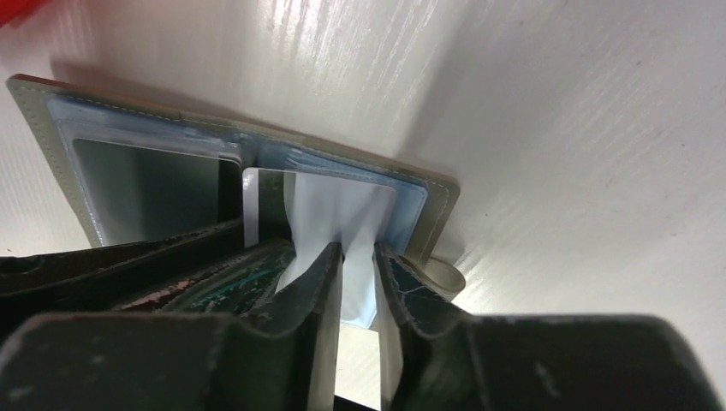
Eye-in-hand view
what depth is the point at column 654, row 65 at 0.095 meters
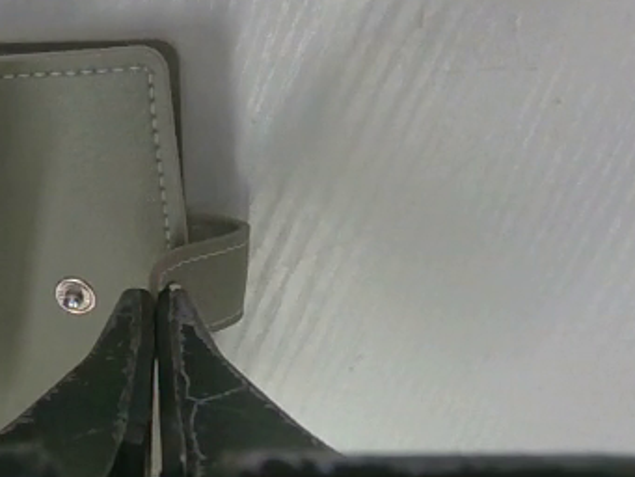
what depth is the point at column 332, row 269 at 0.191 meters
